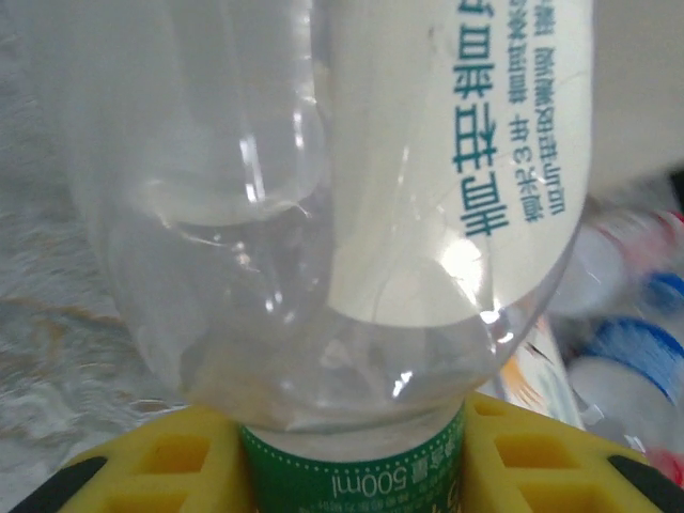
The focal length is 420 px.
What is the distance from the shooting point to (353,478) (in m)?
0.056

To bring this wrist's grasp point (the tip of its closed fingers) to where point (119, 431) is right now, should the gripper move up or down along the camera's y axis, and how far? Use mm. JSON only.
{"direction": "down", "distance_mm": 43}

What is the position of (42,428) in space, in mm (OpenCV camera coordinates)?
(-129, 72, 175)

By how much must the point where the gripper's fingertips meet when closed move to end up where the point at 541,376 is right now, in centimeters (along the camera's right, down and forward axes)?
(9.5, 2.4, 11.4)

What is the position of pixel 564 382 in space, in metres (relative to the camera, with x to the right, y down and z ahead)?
(0.113, 0.065, 0.216)

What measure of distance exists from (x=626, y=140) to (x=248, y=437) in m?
0.328

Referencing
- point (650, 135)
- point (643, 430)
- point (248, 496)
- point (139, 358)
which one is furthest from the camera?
point (650, 135)

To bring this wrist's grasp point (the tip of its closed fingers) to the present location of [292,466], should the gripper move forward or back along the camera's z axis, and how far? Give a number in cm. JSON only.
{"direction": "back", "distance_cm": 3.5}

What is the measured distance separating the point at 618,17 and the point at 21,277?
1.093 feet

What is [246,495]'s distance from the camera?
5.8cm

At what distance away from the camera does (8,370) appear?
176 millimetres

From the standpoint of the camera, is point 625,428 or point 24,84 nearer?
point 24,84

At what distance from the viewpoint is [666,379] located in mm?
249

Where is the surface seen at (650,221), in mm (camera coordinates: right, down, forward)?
(225, -26, 308)

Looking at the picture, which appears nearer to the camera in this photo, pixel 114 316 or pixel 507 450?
pixel 507 450

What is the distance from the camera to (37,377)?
0.180 meters

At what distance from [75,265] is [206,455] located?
0.175m

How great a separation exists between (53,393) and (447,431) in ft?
0.618

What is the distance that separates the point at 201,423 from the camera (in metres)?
0.070

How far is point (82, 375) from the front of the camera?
0.611 feet

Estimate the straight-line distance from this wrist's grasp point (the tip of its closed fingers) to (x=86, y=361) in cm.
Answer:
15.4

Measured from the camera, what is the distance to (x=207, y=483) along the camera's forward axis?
5.6 centimetres

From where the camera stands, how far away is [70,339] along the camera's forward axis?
0.618ft

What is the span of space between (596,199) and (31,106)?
1.372ft

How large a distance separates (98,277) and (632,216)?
0.347 metres

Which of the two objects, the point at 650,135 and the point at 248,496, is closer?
the point at 248,496

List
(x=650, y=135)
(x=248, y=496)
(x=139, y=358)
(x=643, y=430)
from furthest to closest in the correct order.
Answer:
(x=650, y=135) → (x=643, y=430) → (x=139, y=358) → (x=248, y=496)
